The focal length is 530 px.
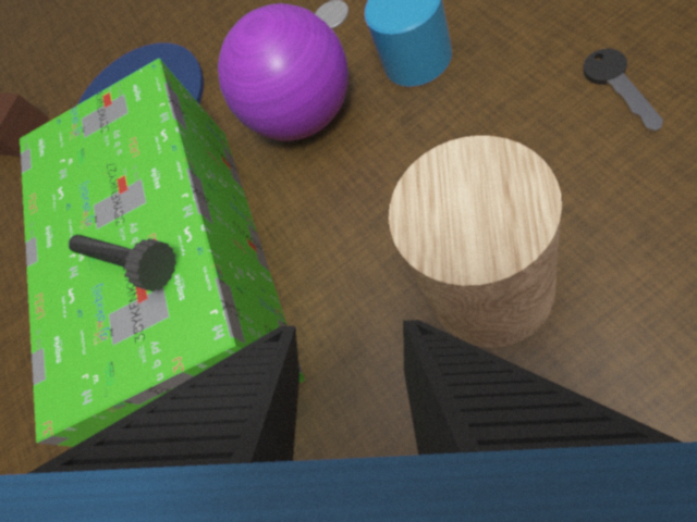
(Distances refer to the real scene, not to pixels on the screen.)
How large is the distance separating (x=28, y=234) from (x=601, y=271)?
0.252 m

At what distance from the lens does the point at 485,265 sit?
0.158 m

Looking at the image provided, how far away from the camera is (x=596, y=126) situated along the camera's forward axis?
246mm

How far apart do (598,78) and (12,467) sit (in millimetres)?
350

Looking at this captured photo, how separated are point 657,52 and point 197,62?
265mm

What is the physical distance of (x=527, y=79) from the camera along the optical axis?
10.54 inches

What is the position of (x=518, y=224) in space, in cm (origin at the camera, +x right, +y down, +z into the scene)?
(5.1, -1.1, 16.0)

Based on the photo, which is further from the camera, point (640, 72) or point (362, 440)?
point (640, 72)

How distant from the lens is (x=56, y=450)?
27.0cm

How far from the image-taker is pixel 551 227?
15.6cm

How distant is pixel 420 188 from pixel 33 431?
24.4 centimetres

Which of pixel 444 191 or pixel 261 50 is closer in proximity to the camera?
pixel 444 191

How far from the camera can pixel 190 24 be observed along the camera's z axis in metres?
0.374

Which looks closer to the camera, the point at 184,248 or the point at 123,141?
the point at 184,248

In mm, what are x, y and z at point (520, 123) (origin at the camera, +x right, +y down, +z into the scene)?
(84, -67, 259)

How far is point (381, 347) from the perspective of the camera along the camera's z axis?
23.7 centimetres

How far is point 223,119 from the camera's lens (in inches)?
12.84
